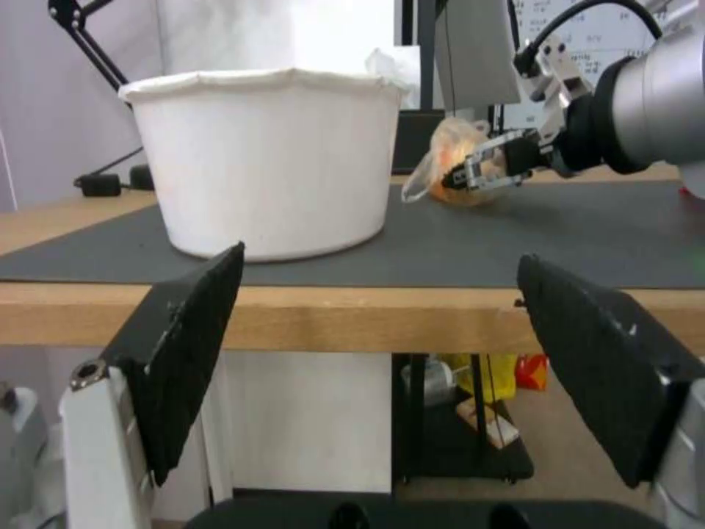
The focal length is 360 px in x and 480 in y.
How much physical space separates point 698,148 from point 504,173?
14.8 centimetres

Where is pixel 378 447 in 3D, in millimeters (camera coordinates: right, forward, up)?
(79, 1036, -395)

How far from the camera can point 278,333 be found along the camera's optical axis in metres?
0.22

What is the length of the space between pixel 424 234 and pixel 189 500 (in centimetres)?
102.2

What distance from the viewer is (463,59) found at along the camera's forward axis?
5.794ft

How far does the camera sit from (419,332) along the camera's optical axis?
0.21m

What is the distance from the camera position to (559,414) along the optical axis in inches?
55.00

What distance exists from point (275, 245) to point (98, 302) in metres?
0.11

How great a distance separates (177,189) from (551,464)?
1.35 metres

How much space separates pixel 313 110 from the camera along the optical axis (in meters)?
0.23

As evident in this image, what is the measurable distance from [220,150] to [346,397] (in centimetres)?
84.9

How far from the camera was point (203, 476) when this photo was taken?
3.263 feet

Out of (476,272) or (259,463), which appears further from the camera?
(259,463)

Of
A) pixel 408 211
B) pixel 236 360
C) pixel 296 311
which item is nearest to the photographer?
pixel 296 311

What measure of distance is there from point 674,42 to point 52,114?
114.0 centimetres

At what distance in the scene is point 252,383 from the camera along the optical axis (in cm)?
101.1

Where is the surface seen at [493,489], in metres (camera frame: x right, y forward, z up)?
(0.438, 1.090, -0.515)

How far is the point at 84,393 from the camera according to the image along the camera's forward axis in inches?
2.83

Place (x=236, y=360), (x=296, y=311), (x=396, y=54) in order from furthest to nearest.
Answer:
(x=236, y=360)
(x=396, y=54)
(x=296, y=311)

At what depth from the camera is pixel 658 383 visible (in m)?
0.07

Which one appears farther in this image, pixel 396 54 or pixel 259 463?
pixel 259 463

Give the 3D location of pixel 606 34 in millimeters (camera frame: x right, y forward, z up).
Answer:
(1779, 2436, 1218)

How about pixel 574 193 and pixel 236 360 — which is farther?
pixel 236 360
